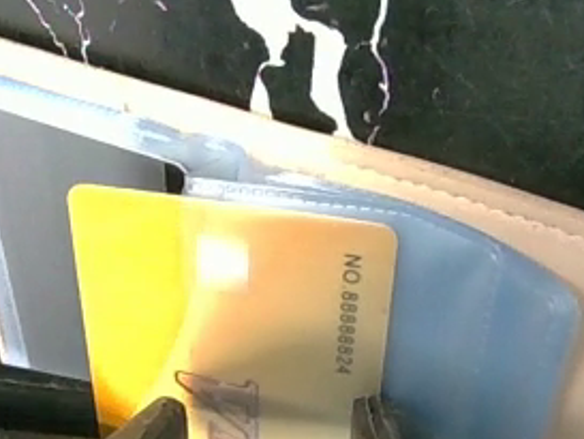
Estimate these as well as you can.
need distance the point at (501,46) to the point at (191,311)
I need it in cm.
About 7.0 cm apart.

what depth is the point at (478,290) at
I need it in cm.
Looks like 12.5 cm.

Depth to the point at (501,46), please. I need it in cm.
The camera is 11.3 cm from the point at (501,46).

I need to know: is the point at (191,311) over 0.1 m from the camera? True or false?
true

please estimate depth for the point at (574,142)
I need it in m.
It's about 0.112 m away.

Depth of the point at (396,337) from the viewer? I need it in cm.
13.6 cm from the camera.

